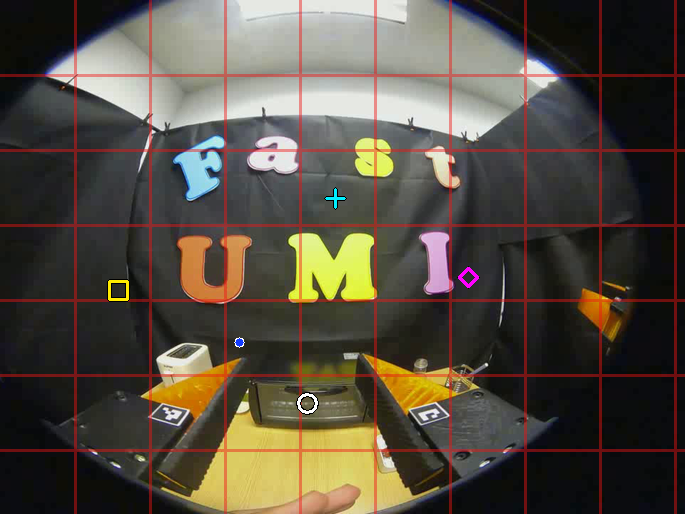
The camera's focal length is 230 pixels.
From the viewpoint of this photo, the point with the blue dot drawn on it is 0.730m away.
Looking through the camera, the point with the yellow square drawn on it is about 0.528m away.
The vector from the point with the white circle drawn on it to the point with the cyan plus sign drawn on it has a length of 0.826m.
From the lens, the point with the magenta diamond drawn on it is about 0.930m away.
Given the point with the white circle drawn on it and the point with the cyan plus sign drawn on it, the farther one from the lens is the point with the cyan plus sign drawn on it.
